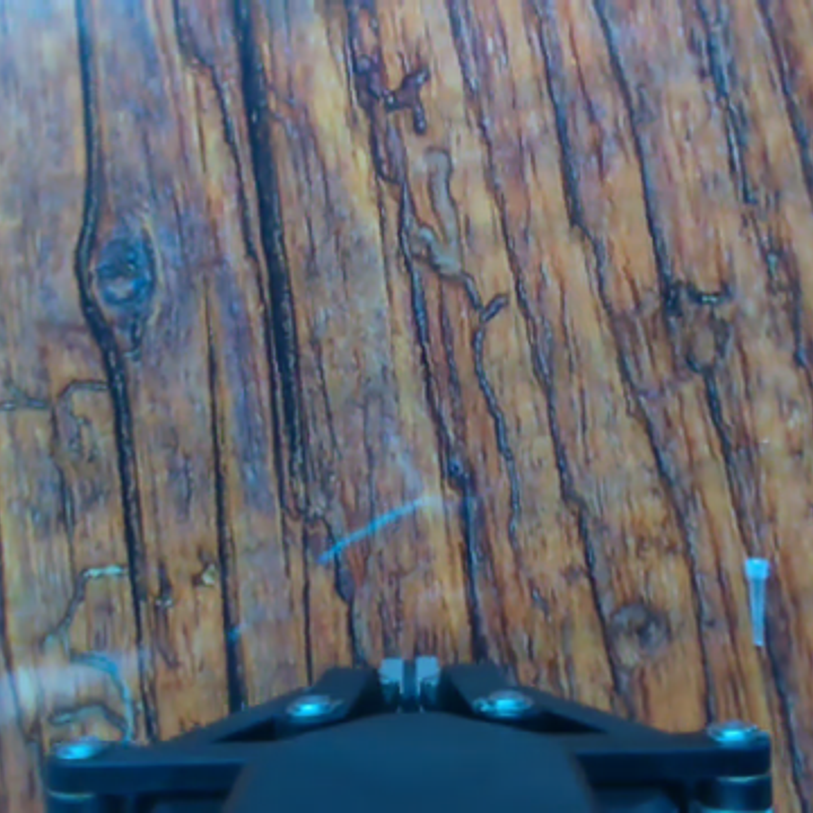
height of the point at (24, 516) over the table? 0 cm
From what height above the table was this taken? 30 cm
